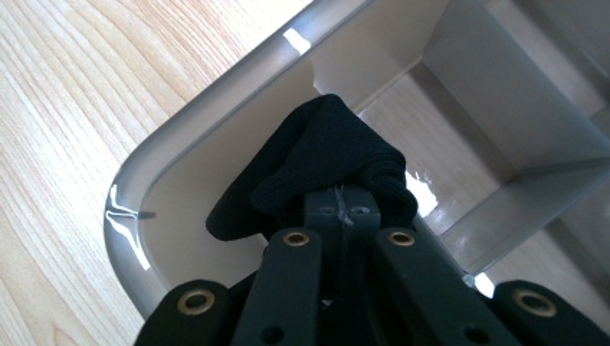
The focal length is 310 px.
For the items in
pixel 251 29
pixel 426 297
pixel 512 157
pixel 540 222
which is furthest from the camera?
pixel 251 29

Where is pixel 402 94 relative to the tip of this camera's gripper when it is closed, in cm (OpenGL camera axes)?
(3.7, 4.4, -3.6)

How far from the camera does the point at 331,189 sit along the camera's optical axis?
0.088m

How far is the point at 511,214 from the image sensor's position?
11.2 centimetres

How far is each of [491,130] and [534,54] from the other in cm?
4.6

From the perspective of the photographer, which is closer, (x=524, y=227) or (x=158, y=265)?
(x=158, y=265)

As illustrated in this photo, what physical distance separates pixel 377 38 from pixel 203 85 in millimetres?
96

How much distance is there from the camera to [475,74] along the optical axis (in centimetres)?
12.2

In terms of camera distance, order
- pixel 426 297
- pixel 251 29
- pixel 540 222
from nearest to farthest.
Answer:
pixel 426 297
pixel 540 222
pixel 251 29

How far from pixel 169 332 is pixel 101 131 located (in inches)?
5.82

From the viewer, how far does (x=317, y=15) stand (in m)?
0.073

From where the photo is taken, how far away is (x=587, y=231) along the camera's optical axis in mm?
135

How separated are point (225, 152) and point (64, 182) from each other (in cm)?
12.7

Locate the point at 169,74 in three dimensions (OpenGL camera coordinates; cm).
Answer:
(-7.0, 5.1, -16.0)

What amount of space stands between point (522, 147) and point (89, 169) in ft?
0.665

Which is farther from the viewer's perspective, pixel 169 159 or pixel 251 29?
pixel 251 29

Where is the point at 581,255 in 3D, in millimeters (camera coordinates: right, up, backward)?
(122, -36, -136)

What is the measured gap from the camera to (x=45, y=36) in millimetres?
168

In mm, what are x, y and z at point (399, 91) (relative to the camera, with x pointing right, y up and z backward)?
(45, 38, -148)

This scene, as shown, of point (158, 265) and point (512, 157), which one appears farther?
point (512, 157)

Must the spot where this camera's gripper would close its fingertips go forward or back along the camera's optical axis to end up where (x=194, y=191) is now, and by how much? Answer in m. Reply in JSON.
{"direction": "back", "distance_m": 0.024}

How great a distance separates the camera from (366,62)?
11.0cm

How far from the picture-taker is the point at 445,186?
0.470ft

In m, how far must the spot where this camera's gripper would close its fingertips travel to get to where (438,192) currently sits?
0.061

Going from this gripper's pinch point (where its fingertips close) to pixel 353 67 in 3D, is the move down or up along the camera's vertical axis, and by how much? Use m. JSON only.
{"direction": "up", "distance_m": 0.041}

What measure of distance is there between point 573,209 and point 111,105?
0.739 ft

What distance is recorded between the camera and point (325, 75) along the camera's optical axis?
0.309ft
